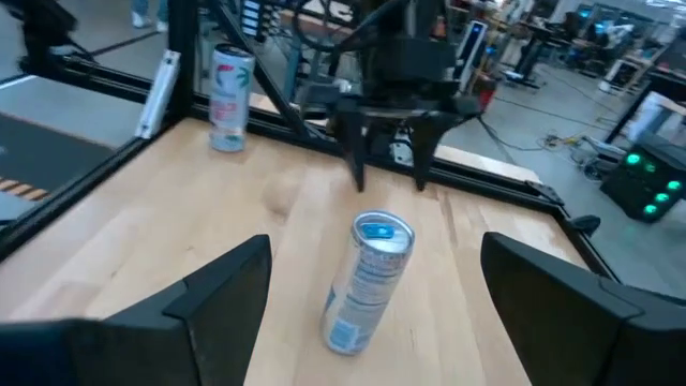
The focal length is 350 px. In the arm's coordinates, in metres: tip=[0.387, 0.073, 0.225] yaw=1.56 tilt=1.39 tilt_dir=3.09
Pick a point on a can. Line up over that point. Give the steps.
Can: at (232, 60)
Going straight down, the gripper lands: below the picture
Error right in the picture ≈ -0.152 m
Error up in the picture ≈ 0.412 m
Picture right, in the arm's axes = (cos(yaw), sin(yaw)) = (cos(1.56), sin(1.56)) = (0.011, 1.000)
Picture up, in the arm's axes = (-sin(yaw), cos(yaw)) = (-1.000, 0.011)
Move = error right × picture right + error up × picture up = -0.152 × (0.011, 1.000) + 0.412 × (-1.000, 0.011) = (-0.414, -0.147) m
Goal = tip + move = (0.387, 0.073) + (-0.414, -0.147) = (-0.027, -0.074) m
Distance to move = √((-0.414)² + (-0.147)²) = 0.439 m
Lined up to begin with (within 0.02 m)? 0.439 ≥ 0.02, so no
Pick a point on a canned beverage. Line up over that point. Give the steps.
Canned beverage: at (382, 240)
Going straight down, the gripper lands: below the picture
Error right in the picture ≈ 0.041 m
Error up in the picture ≈ 0.120 m
Picture right, in the arm's axes = (cos(yaw), sin(yaw)) = (cos(1.56), sin(1.56)) = (0.011, 1.000)
Picture up, in the arm's axes = (-sin(yaw), cos(yaw)) = (-1.000, 0.011)
Move = error right × picture right + error up × picture up = 0.041 × (0.011, 1.000) + 0.120 × (-1.000, 0.011) = (-0.120, 0.042) m
Goal = tip + move = (0.387, 0.073) + (-0.120, 0.042) = (0.267, 0.115) m
Distance to move = √((-0.120)² + 0.042²) = 0.127 m
Lined up to begin with (within 0.02 m)? 0.127 ≥ 0.02, so no
